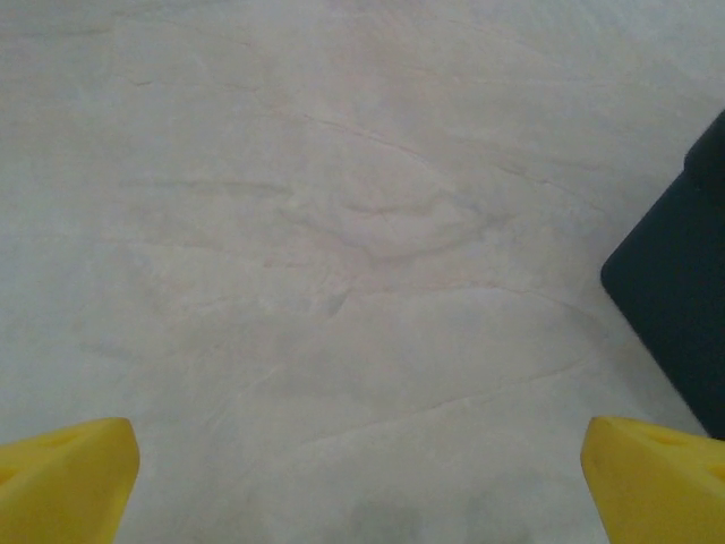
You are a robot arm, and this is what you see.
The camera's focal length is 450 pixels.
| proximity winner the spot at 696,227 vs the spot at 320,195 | the spot at 696,227 |
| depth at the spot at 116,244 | 19.2 cm |
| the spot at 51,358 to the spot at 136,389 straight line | 3.7 cm |
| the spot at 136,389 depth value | 15.8 cm |
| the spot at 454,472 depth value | 14.2 cm |
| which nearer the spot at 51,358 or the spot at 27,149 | the spot at 51,358 |
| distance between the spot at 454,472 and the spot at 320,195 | 12.6 cm |
